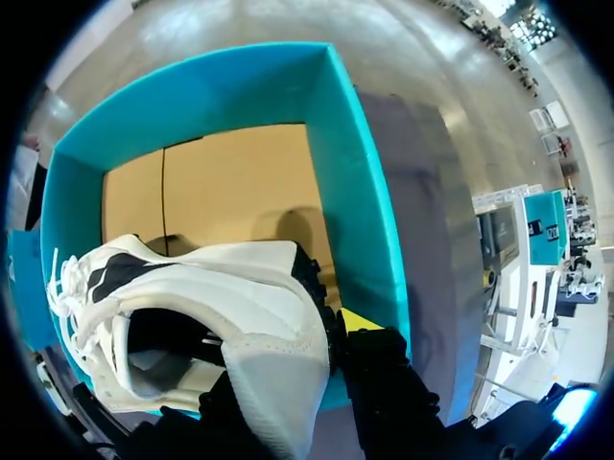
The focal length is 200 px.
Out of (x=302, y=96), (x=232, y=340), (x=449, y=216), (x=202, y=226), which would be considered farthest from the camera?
(x=449, y=216)

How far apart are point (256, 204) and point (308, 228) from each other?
6.8 cm

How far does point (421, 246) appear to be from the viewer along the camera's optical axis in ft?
0.928

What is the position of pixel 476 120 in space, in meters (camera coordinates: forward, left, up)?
(1.534, -1.818, 1.349)

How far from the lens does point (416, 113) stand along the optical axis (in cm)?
30.7

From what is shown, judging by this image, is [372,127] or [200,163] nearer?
[200,163]

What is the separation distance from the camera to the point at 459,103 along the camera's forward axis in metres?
1.488

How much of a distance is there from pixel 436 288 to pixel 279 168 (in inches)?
11.90

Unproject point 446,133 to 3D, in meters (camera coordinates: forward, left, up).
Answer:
(0.324, -0.265, 0.215)

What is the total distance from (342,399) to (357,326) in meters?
0.071

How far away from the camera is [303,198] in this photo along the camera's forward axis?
9.50 inches

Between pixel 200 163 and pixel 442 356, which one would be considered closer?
pixel 200 163

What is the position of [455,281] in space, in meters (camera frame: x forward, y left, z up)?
(0.300, -0.243, -0.082)

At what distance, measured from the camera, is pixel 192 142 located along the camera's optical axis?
212 millimetres

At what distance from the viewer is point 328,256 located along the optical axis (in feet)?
0.799

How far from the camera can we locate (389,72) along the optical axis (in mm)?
1290

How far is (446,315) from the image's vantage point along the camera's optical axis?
292 millimetres

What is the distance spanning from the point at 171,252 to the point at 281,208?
0.154 meters

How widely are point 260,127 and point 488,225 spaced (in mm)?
990

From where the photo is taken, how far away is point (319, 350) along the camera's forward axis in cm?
7.5

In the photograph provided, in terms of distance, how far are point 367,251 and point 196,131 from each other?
25.2 cm

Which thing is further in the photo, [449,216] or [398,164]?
[449,216]

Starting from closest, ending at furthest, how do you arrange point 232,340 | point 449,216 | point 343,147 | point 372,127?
point 232,340 → point 343,147 → point 372,127 → point 449,216
